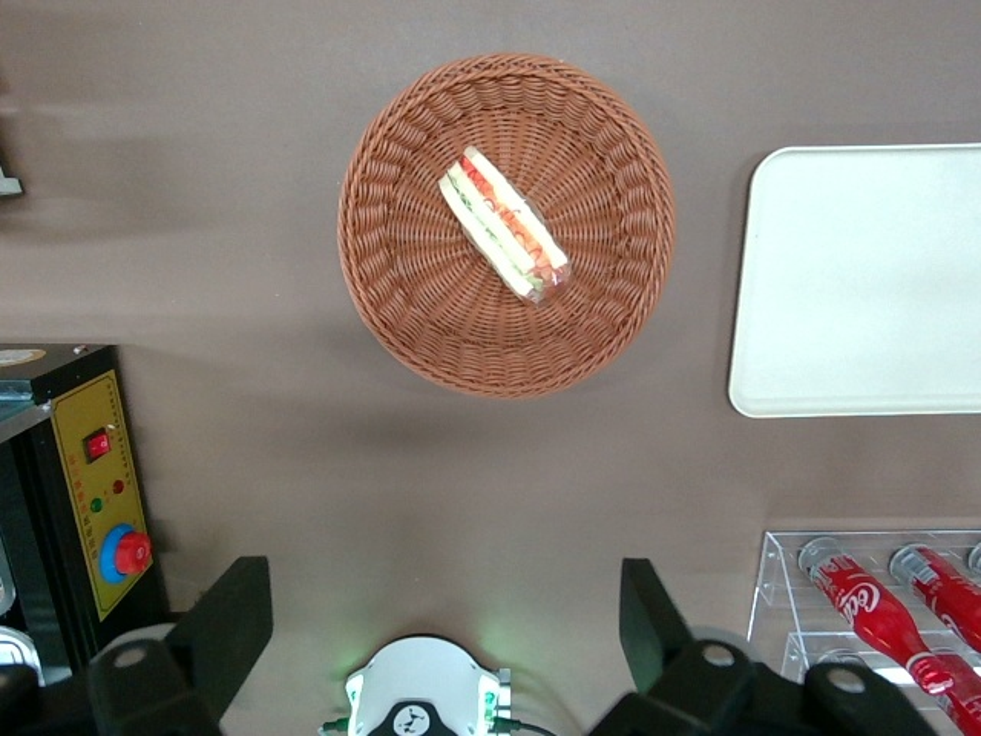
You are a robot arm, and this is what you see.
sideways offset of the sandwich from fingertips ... 2.1 cm right
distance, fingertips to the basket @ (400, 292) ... 43.7 cm
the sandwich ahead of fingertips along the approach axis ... 33.4 cm
